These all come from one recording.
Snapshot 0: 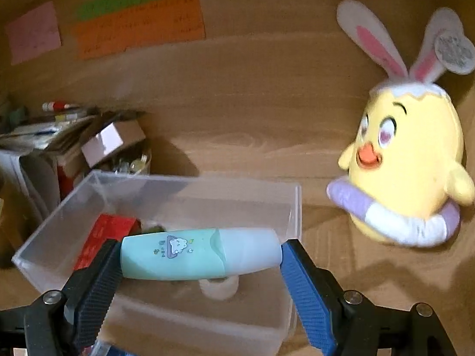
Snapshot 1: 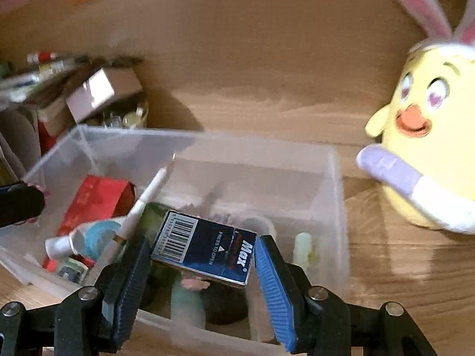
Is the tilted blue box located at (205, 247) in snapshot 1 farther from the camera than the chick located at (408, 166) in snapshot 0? no
